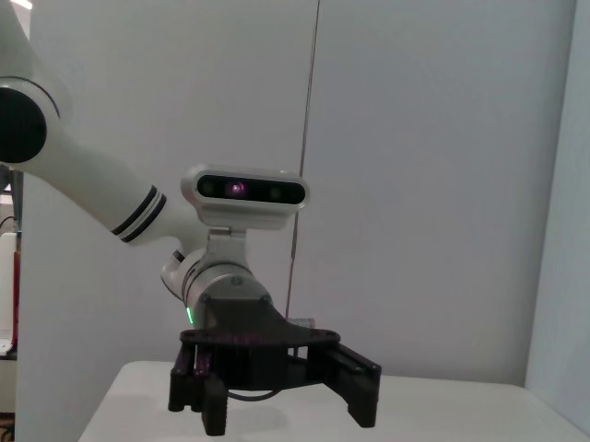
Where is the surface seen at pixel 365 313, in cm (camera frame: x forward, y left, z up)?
(85.3, -9.8, -13.9)

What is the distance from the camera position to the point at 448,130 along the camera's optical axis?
2.675ft

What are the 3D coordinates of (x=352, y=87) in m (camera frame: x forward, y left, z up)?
(0.786, -0.072, 0.191)

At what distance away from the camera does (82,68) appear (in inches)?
29.22

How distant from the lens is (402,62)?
788 mm

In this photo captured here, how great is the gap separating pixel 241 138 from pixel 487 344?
49.9 centimetres

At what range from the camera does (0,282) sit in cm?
204.0

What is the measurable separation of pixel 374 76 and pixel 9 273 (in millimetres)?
1752

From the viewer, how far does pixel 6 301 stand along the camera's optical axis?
205.9cm

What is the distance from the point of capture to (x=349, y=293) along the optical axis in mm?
844

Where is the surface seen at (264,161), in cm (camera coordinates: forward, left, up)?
(79.0, 5.3, 8.7)

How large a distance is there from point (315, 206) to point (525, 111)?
33.8 centimetres

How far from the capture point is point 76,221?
2.555ft

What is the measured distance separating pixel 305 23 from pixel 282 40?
3.8cm

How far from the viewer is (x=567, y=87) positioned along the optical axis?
0.82 m

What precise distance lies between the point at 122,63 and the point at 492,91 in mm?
519

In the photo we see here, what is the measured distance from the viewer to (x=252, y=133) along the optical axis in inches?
30.69

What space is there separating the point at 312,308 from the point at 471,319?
25.2 cm
